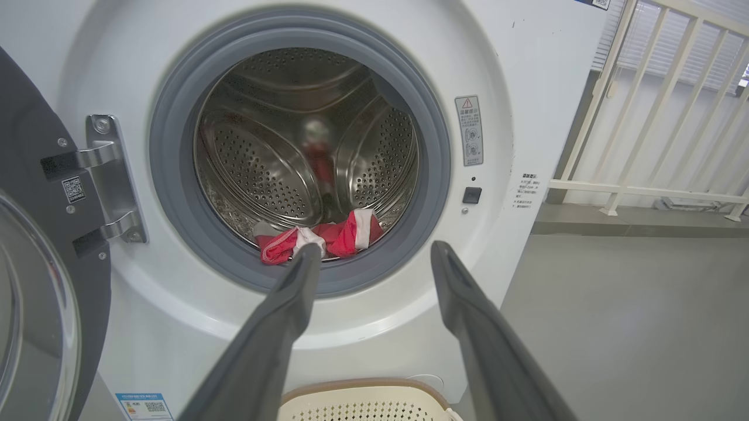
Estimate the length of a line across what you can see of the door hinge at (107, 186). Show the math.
Physical size ≈ 12.6 cm
Endpoints: (90, 115), (120, 237)
Size in the image = √((120 - 90)² + (237 - 115)²) = 126 px
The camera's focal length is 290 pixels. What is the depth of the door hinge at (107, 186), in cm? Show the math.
Depth = focal length · physical size / size in the image = 290 · 12.6 / 126 = 29.0 cm
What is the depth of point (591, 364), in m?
0.750
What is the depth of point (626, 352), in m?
0.795
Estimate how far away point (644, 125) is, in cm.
141.2
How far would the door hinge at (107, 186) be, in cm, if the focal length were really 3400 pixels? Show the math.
Depth = focal length · physical size / size in the image = 3400 · 12.6 / 126 = 340.0 cm
